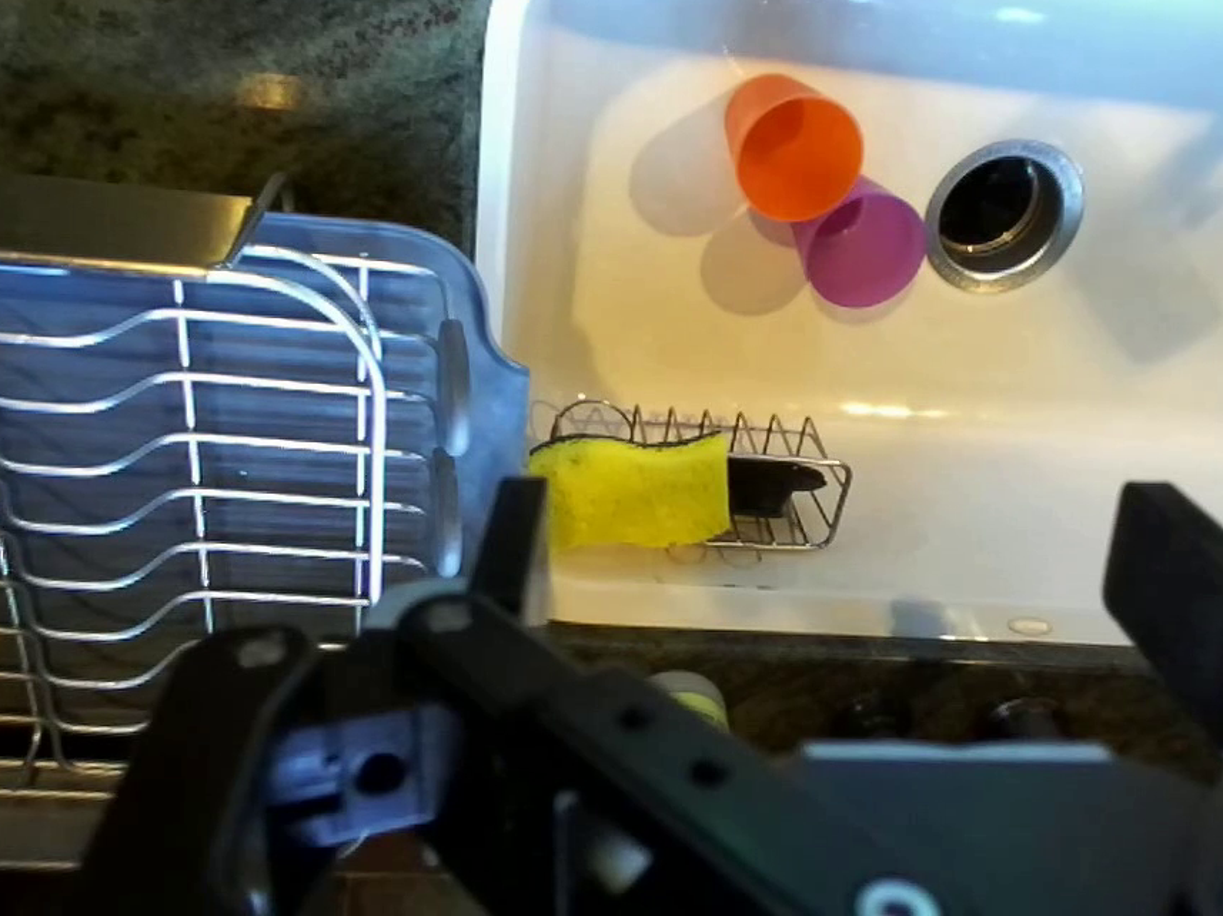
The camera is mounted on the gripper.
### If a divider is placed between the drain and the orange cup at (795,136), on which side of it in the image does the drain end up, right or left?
right

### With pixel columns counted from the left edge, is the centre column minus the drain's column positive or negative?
negative

